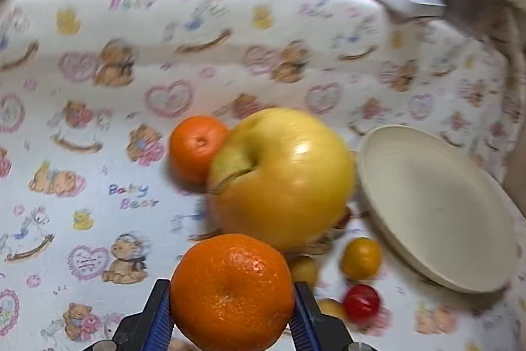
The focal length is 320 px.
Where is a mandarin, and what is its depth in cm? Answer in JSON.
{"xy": [231, 289], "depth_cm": 10.0}
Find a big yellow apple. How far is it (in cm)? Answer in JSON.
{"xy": [280, 181], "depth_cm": 15.8}
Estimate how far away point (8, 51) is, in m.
0.156
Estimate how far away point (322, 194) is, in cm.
16.2
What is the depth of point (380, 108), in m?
0.283
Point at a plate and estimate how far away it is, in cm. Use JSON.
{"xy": [438, 209], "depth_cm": 25.7}
